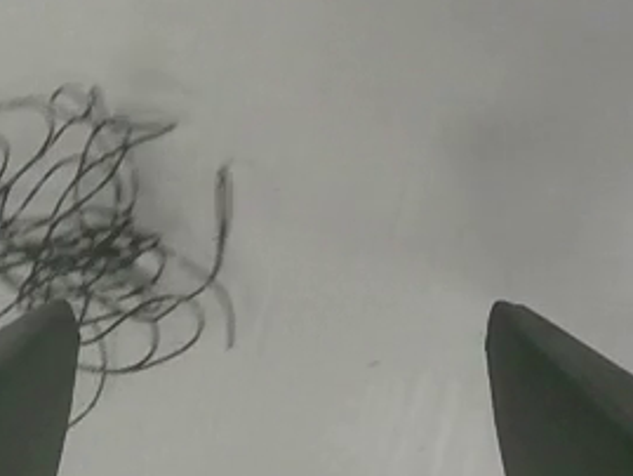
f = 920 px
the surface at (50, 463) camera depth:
13.4 cm
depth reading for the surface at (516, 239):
34.1 cm
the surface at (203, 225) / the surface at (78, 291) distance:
6.7 cm
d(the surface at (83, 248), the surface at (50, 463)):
26.6 cm
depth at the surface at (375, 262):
35.7 cm
